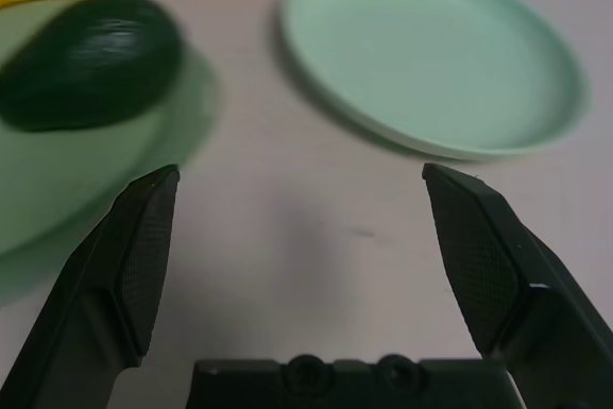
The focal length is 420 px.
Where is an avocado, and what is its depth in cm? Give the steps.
Position in the image: (94, 60)
Edges: (23, 130), (163, 10)
Apparent span = √((163 − 23)² + (130 − 10)²) = 184 px
Actual span ≈ 9.2 cm
Depth = focal length × actual span / apparent span = 420 × 9.2 / 184 = 21.0 cm
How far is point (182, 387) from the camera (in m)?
0.15
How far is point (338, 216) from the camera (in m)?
0.21
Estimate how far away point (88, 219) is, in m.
0.18
